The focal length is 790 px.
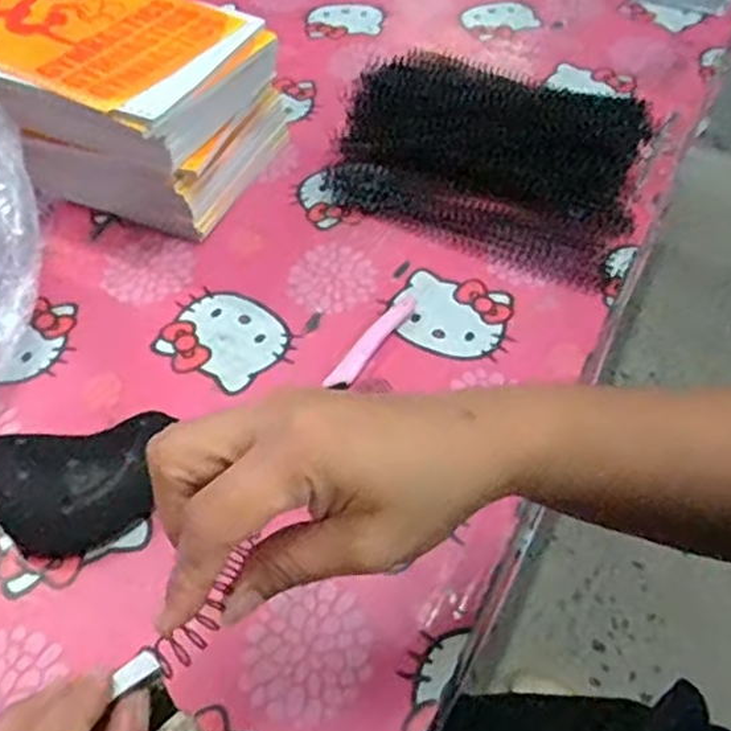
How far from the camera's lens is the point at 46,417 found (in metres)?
0.477

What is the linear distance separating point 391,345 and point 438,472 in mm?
266

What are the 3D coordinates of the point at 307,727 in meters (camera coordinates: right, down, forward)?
(-0.027, 0.166, 0.382)

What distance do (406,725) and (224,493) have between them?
0.200 meters

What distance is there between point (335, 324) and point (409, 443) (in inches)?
11.07

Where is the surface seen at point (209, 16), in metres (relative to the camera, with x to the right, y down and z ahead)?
(-0.116, -0.258, 0.566)

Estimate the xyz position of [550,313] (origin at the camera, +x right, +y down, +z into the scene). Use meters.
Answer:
(0.127, -0.036, 0.547)

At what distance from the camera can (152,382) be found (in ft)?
1.640

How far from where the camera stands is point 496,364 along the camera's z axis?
51.6 centimetres

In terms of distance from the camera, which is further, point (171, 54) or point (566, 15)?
point (566, 15)

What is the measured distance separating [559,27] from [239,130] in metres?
0.399

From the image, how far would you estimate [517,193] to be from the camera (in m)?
0.595

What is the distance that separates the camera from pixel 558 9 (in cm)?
80.8

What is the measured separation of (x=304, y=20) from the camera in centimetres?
78.8

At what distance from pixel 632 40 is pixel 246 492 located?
705 mm

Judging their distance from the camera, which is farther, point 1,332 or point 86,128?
point 86,128

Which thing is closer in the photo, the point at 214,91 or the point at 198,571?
the point at 198,571

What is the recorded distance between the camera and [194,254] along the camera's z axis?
0.576 m

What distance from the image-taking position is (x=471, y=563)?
1.415 ft

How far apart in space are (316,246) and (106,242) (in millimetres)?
155

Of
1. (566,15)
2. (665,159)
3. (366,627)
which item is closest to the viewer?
(366,627)

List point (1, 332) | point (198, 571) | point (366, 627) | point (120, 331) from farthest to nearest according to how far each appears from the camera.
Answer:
point (120, 331)
point (1, 332)
point (366, 627)
point (198, 571)

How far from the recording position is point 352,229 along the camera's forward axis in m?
0.594
